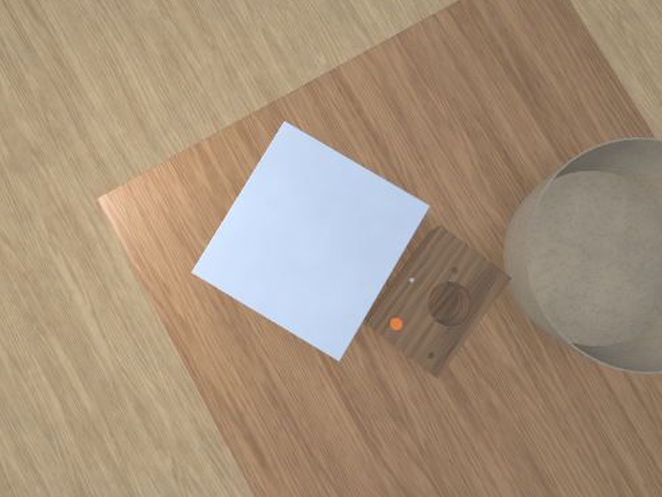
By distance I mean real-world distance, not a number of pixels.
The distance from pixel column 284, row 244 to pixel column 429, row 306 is 20 cm.
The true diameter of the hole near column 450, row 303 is 5 cm.
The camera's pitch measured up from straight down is 4 deg.
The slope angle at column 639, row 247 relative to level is 0 deg.
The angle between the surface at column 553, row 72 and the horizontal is 0 deg.
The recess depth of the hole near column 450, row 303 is 7 cm.
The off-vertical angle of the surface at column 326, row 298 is 90 deg.
